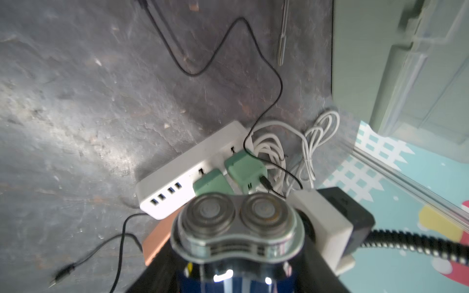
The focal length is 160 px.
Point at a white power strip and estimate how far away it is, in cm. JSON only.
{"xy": [165, 190], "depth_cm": 19.3}
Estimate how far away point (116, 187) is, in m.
0.19
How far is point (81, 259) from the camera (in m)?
0.22
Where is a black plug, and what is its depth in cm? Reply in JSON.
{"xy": [64, 273], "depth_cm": 21.1}
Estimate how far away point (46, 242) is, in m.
0.18
